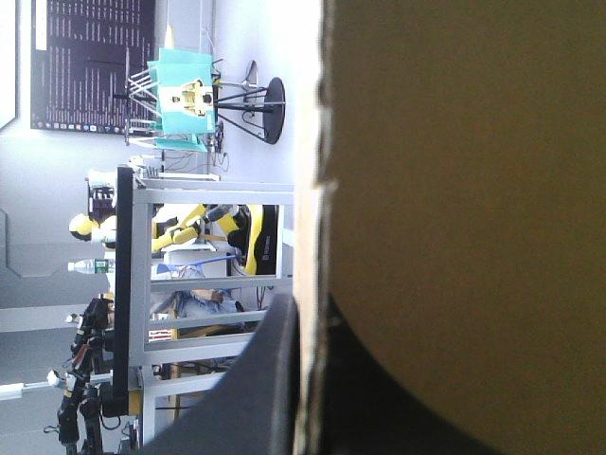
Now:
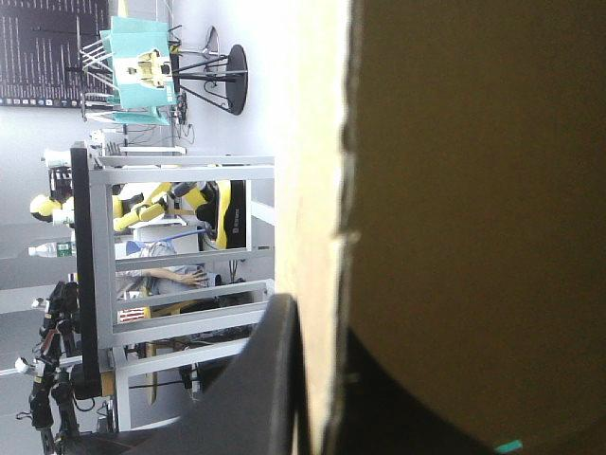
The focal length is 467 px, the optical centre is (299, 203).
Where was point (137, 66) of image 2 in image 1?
[181, 95]
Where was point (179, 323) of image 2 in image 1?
[205, 346]
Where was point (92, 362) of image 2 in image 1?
[121, 379]
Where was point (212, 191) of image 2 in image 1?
[244, 217]
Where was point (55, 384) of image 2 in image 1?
[84, 399]
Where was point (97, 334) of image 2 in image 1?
[128, 350]
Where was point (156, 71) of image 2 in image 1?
[198, 100]
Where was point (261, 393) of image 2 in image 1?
on the gripper
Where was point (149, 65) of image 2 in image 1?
[192, 95]
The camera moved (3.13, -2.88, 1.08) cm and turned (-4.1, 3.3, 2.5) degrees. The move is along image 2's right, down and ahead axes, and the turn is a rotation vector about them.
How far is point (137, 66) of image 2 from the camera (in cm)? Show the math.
Same point in image 1: (181, 95)
Lens distortion: small
With the camera's turn undone = (181, 95) rotated by (4.1, -3.3, -2.5) degrees = (144, 63)
Shift in x = 144 - 137 = 7 px, too small to triangulate
Estimated depth ≈ 326.0 cm
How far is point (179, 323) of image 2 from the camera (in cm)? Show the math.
Same point in image 1: (205, 346)
Lens distortion: small
With the camera's turn undone = (205, 346) rotated by (4.1, -3.3, -2.5) degrees = (184, 316)
Shift in y = 316 - 323 = -7 px, too small to triangulate
Estimated depth ≈ 192.5 cm
